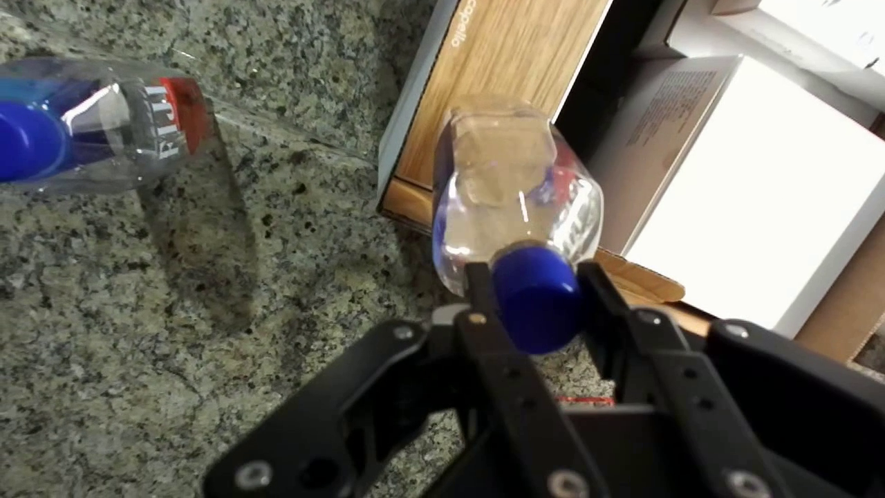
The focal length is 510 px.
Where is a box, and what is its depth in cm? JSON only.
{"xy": [738, 171], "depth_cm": 30.6}
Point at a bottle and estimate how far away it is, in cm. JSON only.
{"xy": [106, 122], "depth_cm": 22.9}
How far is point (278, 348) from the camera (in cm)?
42.1
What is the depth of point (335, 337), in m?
0.426
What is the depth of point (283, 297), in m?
0.408
